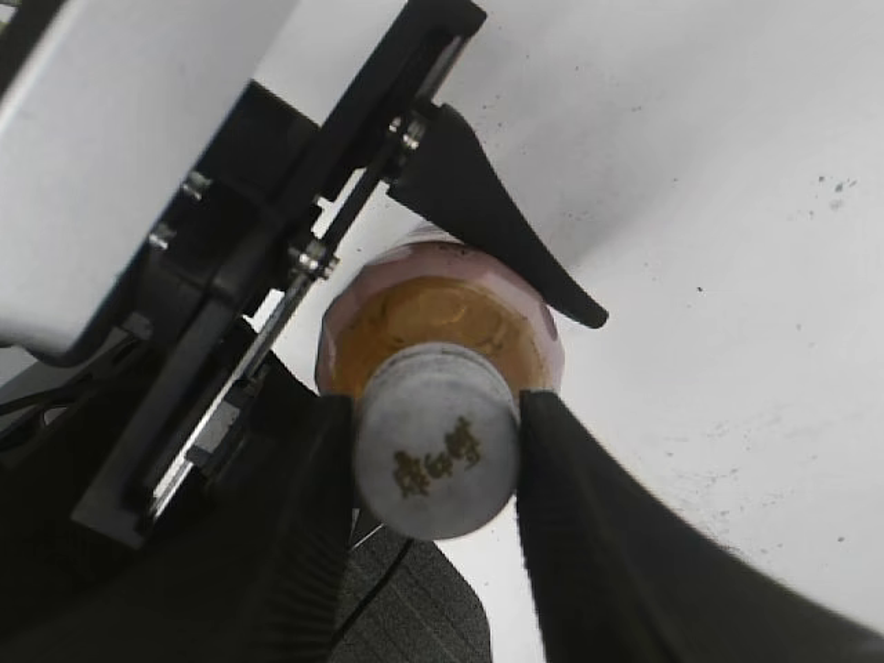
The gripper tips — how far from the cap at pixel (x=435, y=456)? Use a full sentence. The cap at pixel (x=435, y=456) sits 1.5 cm from the gripper's fingertips.
